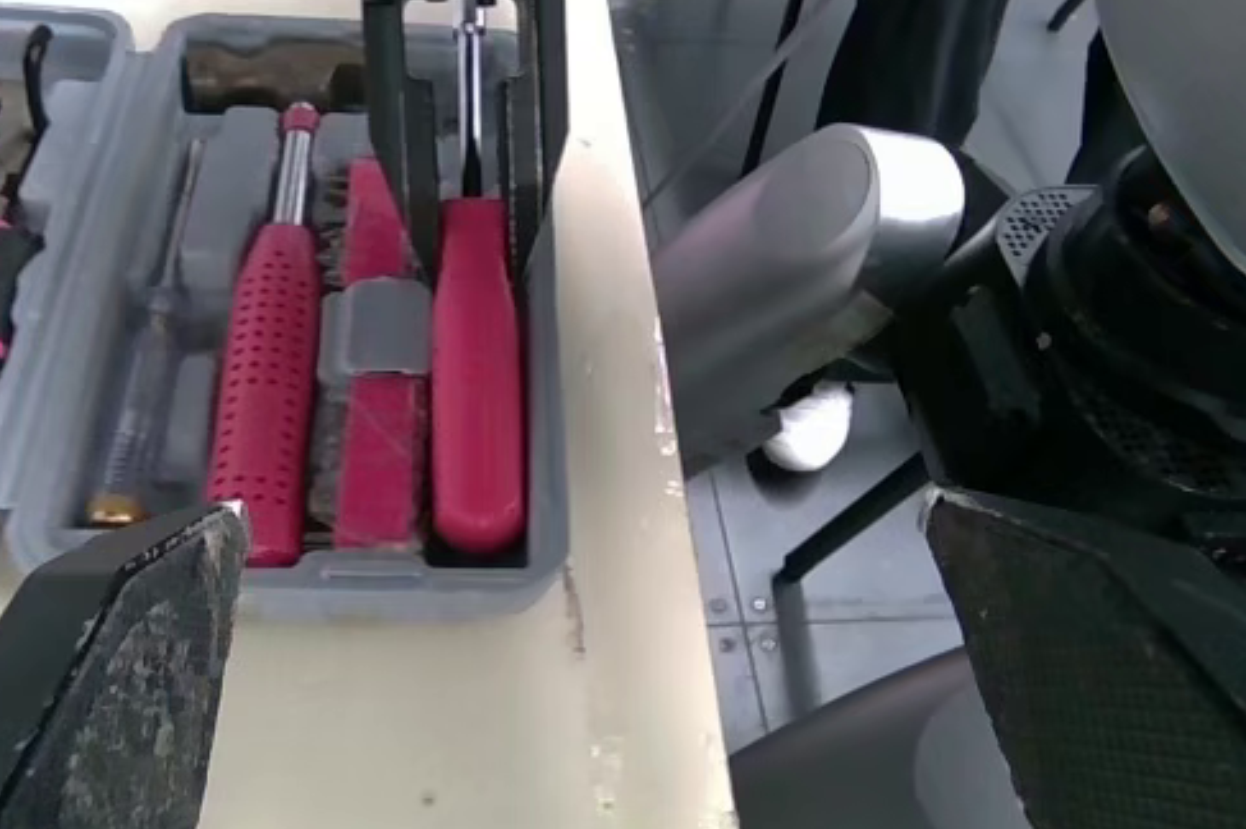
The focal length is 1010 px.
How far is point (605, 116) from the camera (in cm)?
32.8
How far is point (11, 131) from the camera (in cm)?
28.0
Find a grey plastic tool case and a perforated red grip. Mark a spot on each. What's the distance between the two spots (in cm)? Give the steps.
Grey plastic tool case: pixel (551, 472), depth ≈ 23.0 cm
Perforated red grip: pixel (267, 382), depth ≈ 23.6 cm
Difference in the image plane ≈ 6.9 cm
Depth difference = 23.6 − 23.0 = 0.6 cm
Straight-line distance = √(difference in the image plane² + depth difference²) = √(6.9² + 0.6²) = 6.9 cm
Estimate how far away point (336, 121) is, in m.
0.296
